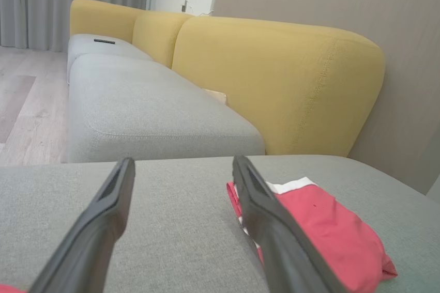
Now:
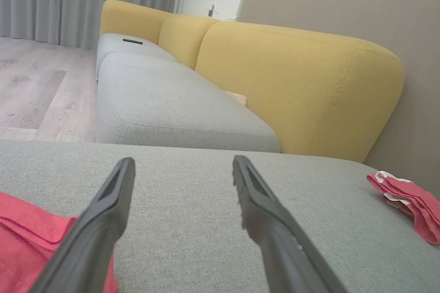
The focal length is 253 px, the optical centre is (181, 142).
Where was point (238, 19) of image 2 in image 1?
[212, 14]
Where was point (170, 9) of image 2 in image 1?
[142, 6]
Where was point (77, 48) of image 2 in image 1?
[47, 51]
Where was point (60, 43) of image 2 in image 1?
[28, 47]
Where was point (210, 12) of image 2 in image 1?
[183, 7]
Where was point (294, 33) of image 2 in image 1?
[271, 26]
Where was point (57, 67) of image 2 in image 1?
[25, 73]
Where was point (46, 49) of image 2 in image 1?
[14, 54]
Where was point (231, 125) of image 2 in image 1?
[212, 127]
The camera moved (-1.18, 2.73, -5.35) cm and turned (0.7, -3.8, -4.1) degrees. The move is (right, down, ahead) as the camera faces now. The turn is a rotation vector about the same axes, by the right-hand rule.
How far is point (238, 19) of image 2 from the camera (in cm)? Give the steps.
In image 1: (212, 14)
Lens distortion: small
Without the rotation = (212, 14) rotated by (-0.7, 3.8, 4.1) degrees = (238, 20)
Shift in y = 20 − 19 = 1 px, too small to triangulate
Depth by eye ≈ 187.9 cm
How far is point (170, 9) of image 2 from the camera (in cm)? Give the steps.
In image 1: (142, 6)
Lens distortion: small
Without the rotation = (142, 6) rotated by (-0.7, 3.8, 4.1) degrees = (169, 9)
Shift in x = 169 − 170 = -1 px, too small to triangulate
Depth by eye ≈ 352.0 cm
